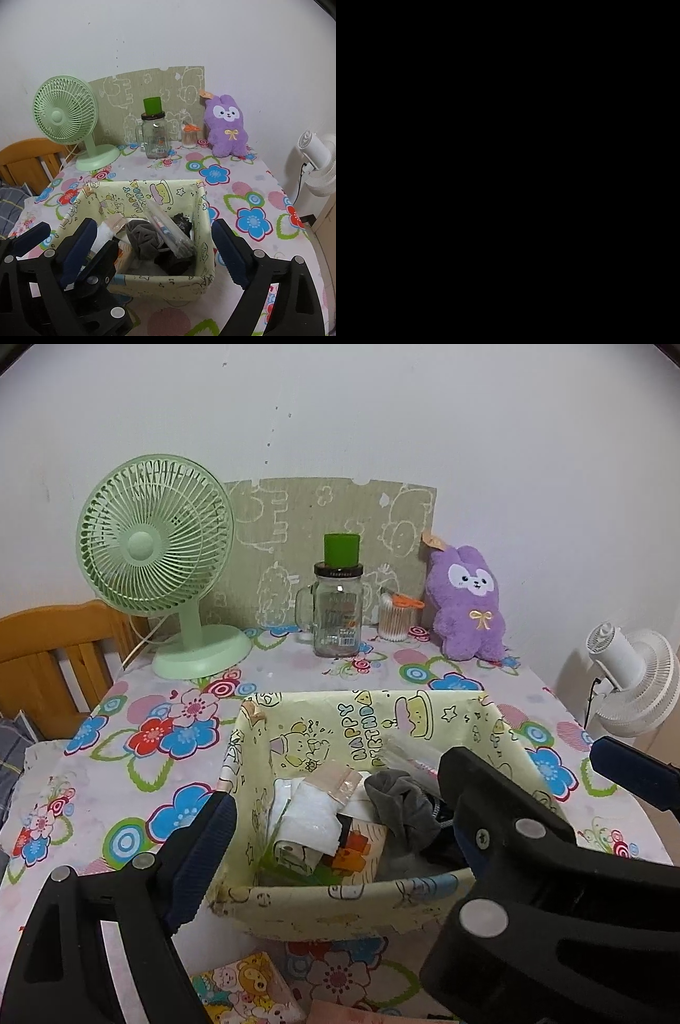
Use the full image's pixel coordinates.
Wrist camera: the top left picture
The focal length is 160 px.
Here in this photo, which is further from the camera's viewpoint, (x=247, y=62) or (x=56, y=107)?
(x=247, y=62)

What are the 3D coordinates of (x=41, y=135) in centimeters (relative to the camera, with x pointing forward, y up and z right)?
(59.3, 17.1, -61.6)

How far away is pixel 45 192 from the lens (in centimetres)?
40.1

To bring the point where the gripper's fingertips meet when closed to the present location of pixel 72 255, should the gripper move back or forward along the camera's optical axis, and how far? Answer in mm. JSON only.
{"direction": "back", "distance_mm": 61}

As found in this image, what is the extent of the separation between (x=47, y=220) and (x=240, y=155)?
0.58 metres

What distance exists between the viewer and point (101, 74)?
482 millimetres

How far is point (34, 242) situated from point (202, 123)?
1.966 feet

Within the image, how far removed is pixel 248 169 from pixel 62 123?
0.54m

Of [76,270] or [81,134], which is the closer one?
[76,270]

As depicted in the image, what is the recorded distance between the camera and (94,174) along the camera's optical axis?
463mm

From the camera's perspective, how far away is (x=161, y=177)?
1.373 feet

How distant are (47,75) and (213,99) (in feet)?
2.26

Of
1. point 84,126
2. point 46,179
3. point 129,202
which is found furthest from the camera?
point 46,179

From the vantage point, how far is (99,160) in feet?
1.63

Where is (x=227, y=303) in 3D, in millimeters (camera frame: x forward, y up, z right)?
(150, -186, 90)

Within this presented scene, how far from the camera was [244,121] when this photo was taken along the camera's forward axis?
0.56 metres

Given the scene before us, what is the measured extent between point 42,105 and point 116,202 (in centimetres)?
35.5

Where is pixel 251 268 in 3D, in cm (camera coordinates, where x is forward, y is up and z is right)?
(6.2, -5.0, 4.5)

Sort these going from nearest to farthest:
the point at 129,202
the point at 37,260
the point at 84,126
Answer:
1. the point at 37,260
2. the point at 129,202
3. the point at 84,126

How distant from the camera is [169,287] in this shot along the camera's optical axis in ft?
0.37

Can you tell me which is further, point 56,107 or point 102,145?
point 102,145

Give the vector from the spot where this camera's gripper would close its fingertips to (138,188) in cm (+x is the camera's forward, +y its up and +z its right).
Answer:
(12.1, 1.1, -3.7)

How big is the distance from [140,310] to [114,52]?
0.70 metres

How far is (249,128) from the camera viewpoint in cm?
57.8

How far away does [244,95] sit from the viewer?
510 mm

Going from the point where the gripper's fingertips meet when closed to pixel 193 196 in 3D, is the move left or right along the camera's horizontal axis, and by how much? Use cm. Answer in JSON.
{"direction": "right", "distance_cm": 5.0}

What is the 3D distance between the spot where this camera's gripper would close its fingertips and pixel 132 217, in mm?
164
